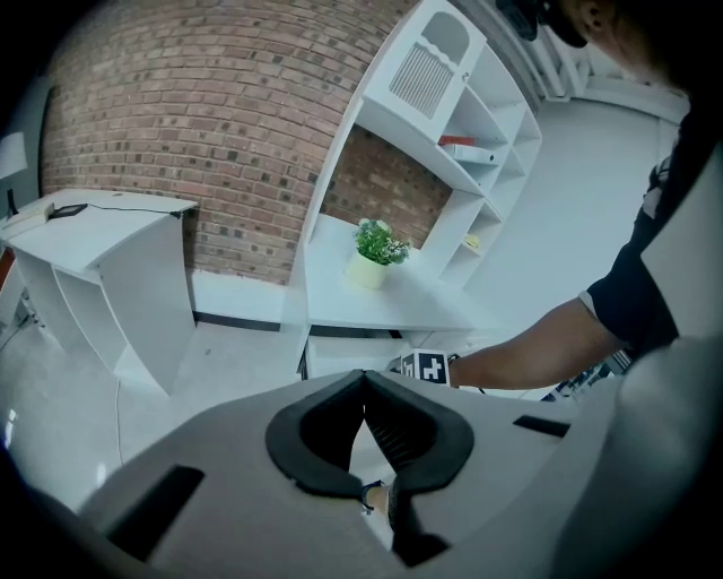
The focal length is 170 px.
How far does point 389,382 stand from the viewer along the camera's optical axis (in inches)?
3.24

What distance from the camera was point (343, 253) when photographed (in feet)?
2.06

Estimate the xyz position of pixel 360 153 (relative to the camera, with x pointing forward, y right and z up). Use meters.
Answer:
(0.692, -0.004, 0.631)

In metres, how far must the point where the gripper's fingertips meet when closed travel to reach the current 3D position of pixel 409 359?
0.23

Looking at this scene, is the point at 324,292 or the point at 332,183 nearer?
the point at 324,292

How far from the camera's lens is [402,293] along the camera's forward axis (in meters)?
0.57

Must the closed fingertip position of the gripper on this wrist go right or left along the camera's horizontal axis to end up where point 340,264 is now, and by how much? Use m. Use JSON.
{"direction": "left", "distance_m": 0.077}

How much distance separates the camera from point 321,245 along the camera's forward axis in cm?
60.6

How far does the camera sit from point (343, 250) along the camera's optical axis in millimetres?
658

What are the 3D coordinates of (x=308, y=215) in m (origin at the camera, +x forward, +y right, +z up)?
(0.625, -0.206, 0.277)

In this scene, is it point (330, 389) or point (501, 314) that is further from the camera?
point (501, 314)

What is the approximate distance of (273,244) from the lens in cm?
82.4

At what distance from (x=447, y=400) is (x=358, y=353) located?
1.551ft

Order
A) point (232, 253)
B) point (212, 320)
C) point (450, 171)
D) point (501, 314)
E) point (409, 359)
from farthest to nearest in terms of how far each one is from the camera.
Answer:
point (501, 314) > point (212, 320) > point (232, 253) > point (450, 171) > point (409, 359)

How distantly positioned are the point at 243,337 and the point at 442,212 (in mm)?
1452

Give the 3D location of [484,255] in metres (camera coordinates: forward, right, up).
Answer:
(0.920, 0.758, 0.193)

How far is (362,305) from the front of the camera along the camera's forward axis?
16.24 inches

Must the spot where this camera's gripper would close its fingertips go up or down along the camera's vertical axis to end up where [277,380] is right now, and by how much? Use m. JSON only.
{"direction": "down", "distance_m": 0.479}

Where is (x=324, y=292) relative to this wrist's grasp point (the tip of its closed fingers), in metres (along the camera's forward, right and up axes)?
(0.284, -0.094, 0.039)

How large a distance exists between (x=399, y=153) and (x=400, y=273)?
0.62 metres

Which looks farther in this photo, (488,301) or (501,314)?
(488,301)

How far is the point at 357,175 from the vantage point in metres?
0.76

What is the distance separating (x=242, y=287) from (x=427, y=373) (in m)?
1.02

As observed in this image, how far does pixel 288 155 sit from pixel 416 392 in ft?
2.94

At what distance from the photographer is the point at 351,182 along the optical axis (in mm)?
767

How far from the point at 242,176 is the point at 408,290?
2.839 feet

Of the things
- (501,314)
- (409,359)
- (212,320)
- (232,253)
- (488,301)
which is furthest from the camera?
(488,301)
